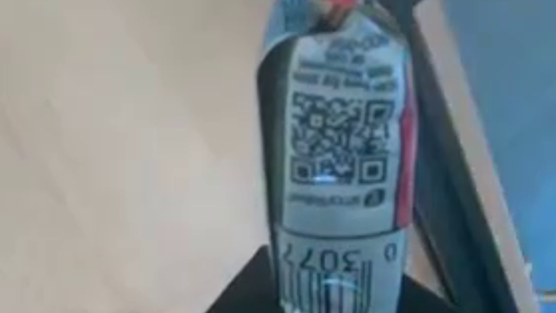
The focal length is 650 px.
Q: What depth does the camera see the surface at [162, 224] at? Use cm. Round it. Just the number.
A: 21
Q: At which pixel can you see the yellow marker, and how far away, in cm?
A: not in this picture
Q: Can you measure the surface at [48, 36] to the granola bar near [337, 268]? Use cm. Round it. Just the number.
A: 14
